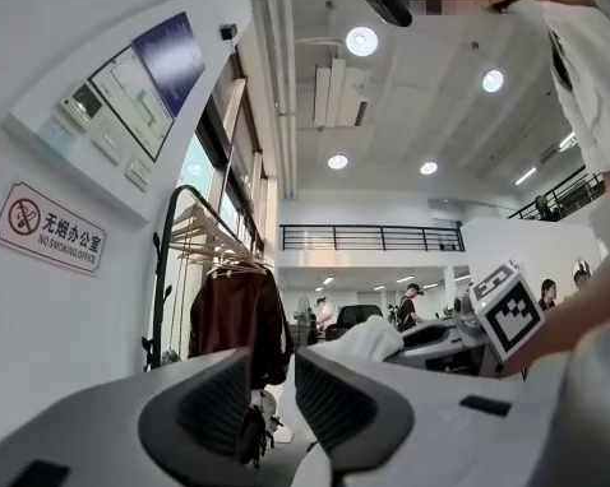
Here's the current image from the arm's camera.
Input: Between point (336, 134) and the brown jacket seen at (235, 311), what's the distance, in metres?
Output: 5.115 metres
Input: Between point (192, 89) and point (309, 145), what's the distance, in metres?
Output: 4.977 metres
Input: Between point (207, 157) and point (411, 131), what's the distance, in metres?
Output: 5.252 metres
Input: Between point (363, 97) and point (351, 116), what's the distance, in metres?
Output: 0.727 metres
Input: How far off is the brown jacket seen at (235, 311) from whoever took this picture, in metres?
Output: 1.036 metres
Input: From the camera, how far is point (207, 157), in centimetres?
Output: 163.0 centimetres
